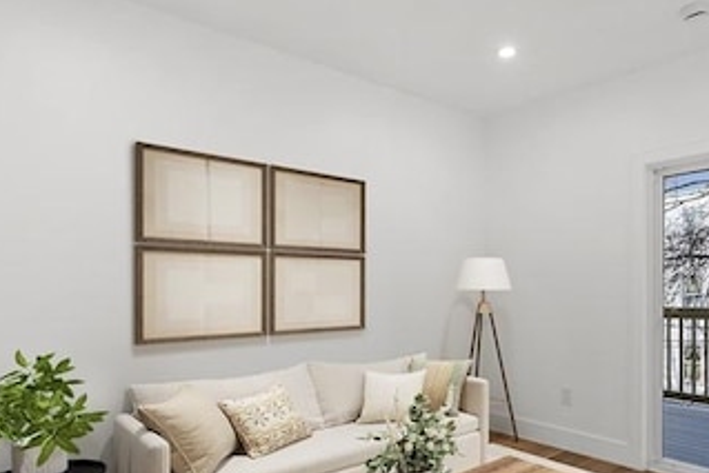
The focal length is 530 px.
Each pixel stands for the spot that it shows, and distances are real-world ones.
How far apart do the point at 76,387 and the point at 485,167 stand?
3.53 metres

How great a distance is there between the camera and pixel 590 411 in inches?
146

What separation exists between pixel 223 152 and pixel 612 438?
10.7 feet

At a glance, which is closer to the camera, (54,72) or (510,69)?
(54,72)

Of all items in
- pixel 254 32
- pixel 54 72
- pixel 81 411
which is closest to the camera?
pixel 81 411

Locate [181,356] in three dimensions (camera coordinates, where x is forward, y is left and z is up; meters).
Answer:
(3.07, 0.97, -0.71)

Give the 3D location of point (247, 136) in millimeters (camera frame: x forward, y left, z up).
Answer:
(3464, 632, 578)

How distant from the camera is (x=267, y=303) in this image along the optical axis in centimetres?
340

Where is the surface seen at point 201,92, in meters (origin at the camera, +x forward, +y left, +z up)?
(3.31, 0.86, 0.79)

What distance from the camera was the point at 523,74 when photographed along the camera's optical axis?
3919 mm

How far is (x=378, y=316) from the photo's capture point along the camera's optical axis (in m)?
4.00

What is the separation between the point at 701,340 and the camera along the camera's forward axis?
3.63 m

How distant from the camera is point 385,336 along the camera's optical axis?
4023 mm

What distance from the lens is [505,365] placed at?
4.37 m

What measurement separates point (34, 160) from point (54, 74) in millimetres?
444

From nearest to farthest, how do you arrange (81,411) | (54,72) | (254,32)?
1. (81,411)
2. (54,72)
3. (254,32)

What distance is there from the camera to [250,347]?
3.34m

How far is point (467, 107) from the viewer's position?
183 inches

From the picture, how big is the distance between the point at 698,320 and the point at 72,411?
3.87 m

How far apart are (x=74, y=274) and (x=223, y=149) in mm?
1092

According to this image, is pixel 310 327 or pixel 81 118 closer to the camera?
pixel 81 118

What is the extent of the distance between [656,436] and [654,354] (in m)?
0.58
